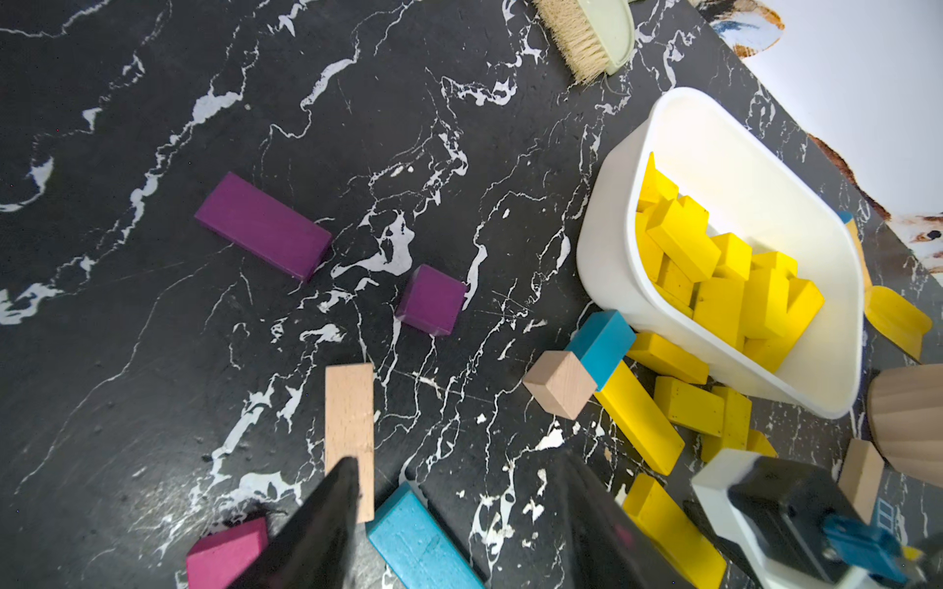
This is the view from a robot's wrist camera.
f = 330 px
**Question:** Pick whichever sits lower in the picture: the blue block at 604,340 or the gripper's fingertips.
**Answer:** the gripper's fingertips

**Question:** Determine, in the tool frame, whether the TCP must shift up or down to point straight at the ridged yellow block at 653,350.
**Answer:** down

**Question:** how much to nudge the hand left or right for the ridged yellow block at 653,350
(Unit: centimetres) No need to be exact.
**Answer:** 14 to the right

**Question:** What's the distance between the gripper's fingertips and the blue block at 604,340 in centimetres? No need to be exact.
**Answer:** 16

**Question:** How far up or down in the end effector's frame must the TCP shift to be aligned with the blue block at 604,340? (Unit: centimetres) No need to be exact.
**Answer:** 4 down

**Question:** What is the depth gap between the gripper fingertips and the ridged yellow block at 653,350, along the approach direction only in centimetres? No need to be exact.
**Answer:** 13

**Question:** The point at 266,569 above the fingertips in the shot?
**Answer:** no

